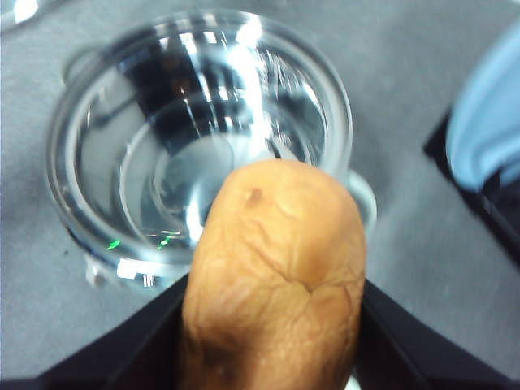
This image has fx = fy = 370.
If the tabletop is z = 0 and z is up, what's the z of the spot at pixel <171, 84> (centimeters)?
8.4 centimetres
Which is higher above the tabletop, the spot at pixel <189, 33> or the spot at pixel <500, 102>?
The spot at pixel <189, 33>
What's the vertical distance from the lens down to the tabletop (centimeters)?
37.6 centimetres
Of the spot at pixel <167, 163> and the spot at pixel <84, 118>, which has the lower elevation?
The spot at pixel <167, 163>
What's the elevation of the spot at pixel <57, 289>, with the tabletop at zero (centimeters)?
0.0 centimetres
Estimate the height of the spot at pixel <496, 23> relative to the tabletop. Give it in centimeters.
0.0 centimetres
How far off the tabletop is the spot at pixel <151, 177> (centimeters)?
3.6 centimetres
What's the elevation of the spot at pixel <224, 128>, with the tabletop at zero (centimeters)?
3.1 centimetres
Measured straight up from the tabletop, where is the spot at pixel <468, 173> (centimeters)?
3.8 centimetres
